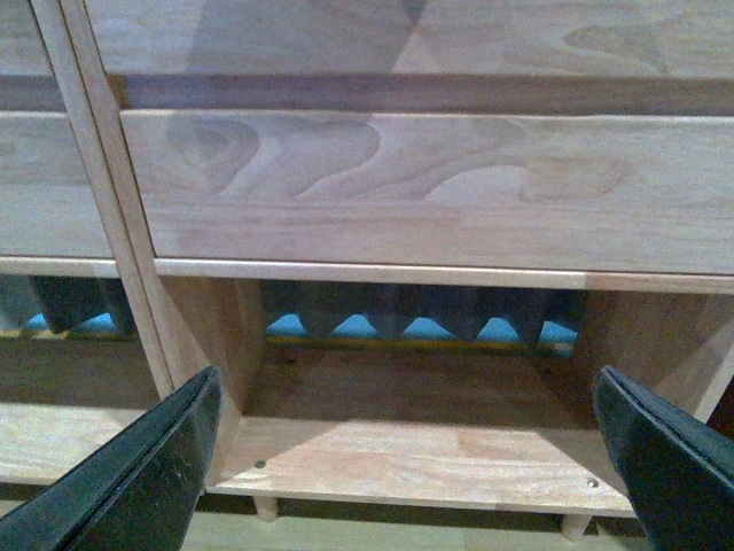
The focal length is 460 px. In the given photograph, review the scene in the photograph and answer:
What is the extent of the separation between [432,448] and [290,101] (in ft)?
1.731

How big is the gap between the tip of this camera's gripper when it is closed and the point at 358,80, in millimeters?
284

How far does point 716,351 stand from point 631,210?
0.729ft

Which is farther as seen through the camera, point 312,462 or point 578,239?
point 312,462

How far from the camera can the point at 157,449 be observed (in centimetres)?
7.5

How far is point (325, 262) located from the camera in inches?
16.77

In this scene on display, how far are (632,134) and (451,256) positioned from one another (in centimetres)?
16.8

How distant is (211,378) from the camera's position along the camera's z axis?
0.317ft

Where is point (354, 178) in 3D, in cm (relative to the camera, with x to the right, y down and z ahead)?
(-1.0, -8.4, 37.4)

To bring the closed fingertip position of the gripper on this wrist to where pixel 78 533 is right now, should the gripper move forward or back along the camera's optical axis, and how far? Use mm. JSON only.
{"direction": "back", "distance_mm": 41}

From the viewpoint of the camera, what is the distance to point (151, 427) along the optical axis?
7.8cm

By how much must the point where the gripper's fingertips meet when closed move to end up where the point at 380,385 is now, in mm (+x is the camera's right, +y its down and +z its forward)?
(15, 160, 699)

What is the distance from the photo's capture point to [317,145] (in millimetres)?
360

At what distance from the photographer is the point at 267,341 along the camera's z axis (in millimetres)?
900

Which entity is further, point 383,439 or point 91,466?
point 383,439

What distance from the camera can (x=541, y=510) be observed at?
0.597m

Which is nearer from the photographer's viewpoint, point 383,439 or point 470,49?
point 470,49

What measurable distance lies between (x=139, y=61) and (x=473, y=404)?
65.4cm

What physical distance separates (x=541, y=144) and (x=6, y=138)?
0.434m

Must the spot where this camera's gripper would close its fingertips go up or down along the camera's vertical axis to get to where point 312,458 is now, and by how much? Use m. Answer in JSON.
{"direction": "down", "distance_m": 0.235}

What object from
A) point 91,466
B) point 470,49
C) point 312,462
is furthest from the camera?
point 312,462

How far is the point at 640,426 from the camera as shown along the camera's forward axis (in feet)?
0.278

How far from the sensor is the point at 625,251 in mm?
399

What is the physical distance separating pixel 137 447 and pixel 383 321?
0.770 m

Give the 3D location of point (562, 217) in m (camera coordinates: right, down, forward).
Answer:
(0.165, -0.053, 0.384)

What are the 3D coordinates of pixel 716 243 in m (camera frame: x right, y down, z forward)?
(0.300, -0.032, 0.389)

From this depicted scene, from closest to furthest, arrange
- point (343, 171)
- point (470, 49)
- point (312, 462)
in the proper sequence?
point (470, 49) → point (343, 171) → point (312, 462)
